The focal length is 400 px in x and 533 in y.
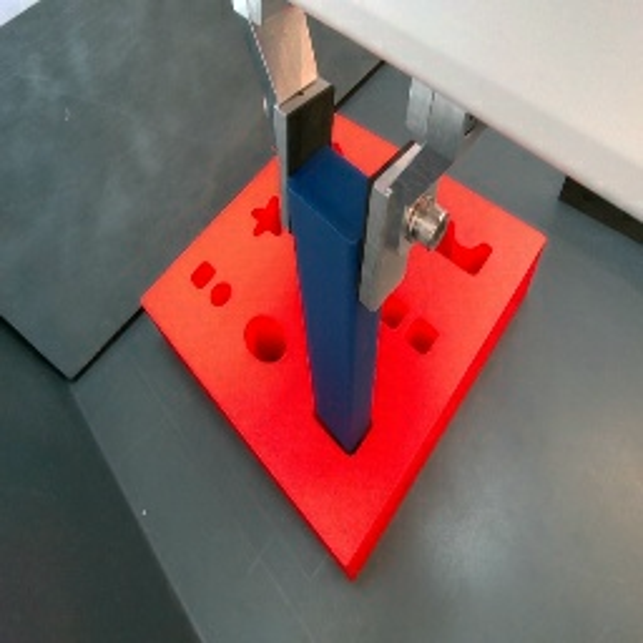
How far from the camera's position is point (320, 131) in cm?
13.6

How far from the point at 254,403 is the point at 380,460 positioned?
0.089m

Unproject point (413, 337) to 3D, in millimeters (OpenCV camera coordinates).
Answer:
(72, 7, 285)

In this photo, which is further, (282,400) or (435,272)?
(435,272)

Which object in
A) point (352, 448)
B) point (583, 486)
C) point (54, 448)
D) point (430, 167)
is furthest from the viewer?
point (54, 448)

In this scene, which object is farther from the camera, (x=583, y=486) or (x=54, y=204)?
(x=54, y=204)

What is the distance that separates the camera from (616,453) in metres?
0.266

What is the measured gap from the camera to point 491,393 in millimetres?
297

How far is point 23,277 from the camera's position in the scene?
1.110 feet

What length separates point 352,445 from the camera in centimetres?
23.6

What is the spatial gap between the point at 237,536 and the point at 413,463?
132mm

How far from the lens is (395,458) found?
238 mm

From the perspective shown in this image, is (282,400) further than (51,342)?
No

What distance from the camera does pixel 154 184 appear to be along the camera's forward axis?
38.1cm

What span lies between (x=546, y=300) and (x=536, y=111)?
30.3 centimetres

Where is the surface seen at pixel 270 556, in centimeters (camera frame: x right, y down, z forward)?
(-3.1, 12.1, 27.3)

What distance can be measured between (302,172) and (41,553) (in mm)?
214

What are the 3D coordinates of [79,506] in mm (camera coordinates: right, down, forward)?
(-158, 92, 262)

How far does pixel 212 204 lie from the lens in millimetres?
406

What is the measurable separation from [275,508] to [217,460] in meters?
0.056

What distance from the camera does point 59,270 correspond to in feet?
1.146

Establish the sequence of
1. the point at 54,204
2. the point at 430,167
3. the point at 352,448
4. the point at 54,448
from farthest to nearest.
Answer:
the point at 54,204 > the point at 54,448 > the point at 352,448 > the point at 430,167

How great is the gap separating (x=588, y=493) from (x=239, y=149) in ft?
1.240
